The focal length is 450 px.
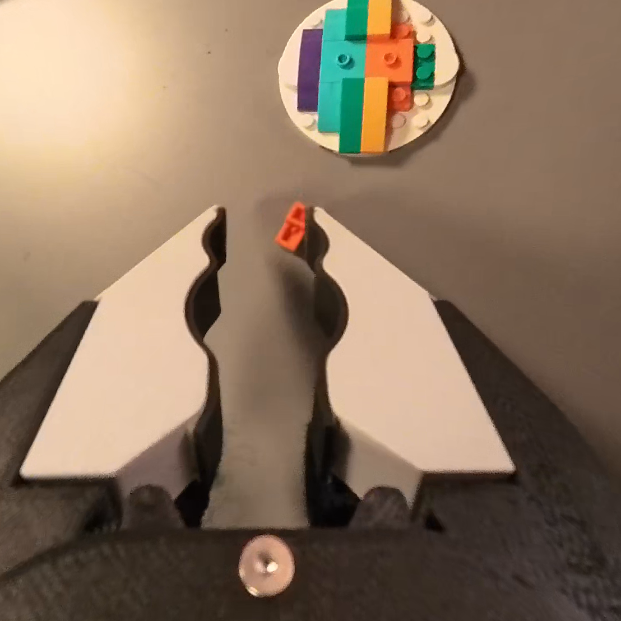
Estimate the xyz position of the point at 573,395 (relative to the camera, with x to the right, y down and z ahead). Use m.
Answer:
(0.082, 0.025, 0.157)

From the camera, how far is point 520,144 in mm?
159

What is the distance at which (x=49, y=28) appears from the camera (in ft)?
0.56

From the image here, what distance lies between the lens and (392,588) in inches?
2.11

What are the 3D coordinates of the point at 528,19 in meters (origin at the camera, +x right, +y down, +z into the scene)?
(0.078, -0.106, 0.159)

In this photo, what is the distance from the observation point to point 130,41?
0.556ft

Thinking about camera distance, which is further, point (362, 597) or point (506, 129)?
point (506, 129)

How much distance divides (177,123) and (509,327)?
0.14 metres

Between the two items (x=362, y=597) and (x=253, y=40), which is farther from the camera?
(x=253, y=40)

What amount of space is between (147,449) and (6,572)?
0.067 ft

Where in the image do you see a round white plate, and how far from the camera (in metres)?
(370, 75), 0.152 metres

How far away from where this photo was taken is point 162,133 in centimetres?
16.8

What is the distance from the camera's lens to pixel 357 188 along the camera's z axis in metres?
0.16

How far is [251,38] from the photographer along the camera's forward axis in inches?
6.53

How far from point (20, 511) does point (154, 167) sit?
5.48 inches

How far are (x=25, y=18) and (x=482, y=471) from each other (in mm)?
236

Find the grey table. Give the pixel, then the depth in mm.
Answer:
(25, 127), 172 mm

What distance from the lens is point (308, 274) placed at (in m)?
0.16

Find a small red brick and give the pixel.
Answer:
(288, 227)
